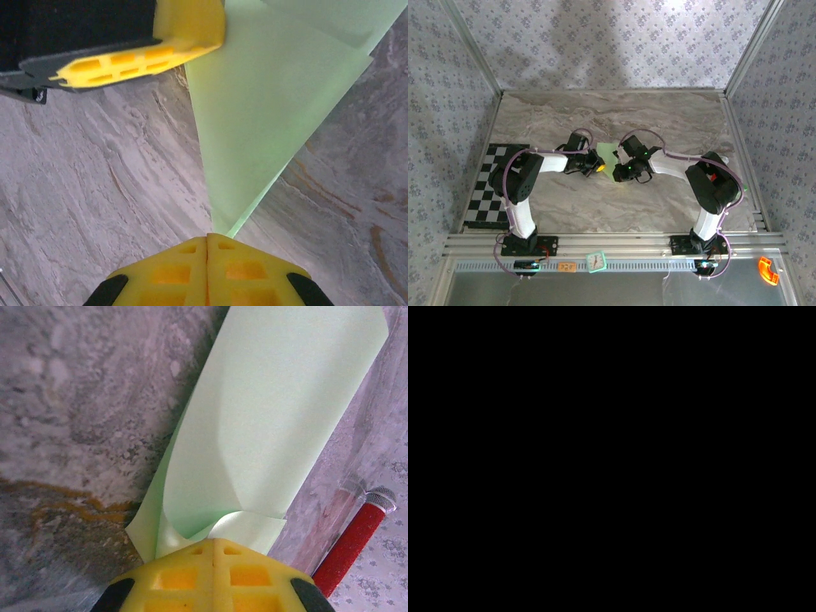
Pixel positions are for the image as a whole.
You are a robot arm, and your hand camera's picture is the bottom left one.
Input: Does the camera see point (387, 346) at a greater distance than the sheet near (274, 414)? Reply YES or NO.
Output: YES
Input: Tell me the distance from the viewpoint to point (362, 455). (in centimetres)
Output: 25.6 centimetres
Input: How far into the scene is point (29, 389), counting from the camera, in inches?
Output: 1.3 inches
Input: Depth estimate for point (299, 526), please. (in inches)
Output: 7.6 inches
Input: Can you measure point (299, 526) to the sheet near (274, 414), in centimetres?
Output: 13.6 centimetres
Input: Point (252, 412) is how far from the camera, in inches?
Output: 2.9 inches
